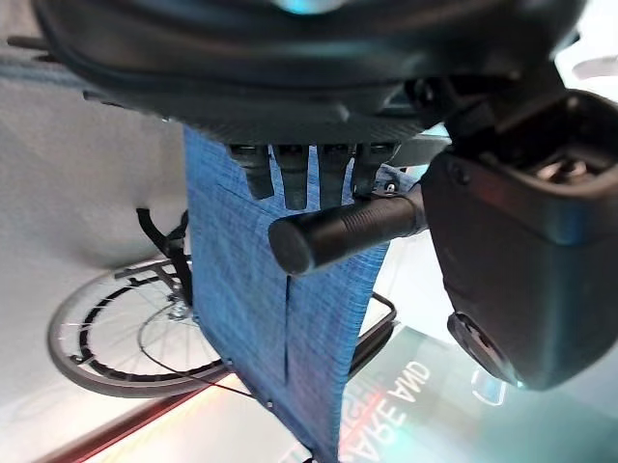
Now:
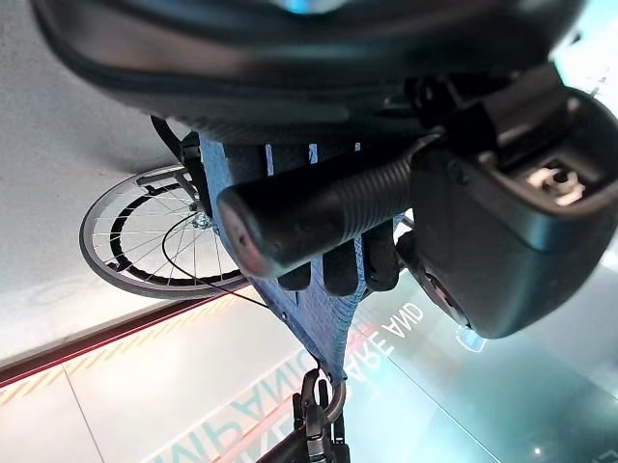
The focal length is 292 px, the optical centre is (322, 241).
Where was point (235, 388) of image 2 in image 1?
out of view
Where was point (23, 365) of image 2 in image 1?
out of view
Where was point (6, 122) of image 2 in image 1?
out of view
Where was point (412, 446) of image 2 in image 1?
out of view
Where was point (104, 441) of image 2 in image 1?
out of view
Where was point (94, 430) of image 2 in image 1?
out of view
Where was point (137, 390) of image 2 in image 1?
out of view
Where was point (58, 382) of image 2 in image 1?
out of view
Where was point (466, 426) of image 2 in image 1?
out of view
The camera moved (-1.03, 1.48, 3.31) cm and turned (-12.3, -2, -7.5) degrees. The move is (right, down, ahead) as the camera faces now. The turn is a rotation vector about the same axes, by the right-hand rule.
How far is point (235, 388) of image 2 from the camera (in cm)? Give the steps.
In image 1: out of view, so can't triangulate
Estimated depth ≈ 109.0 cm
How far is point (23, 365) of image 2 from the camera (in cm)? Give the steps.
In image 1: out of view, so can't triangulate
Estimated depth ≈ 99.2 cm
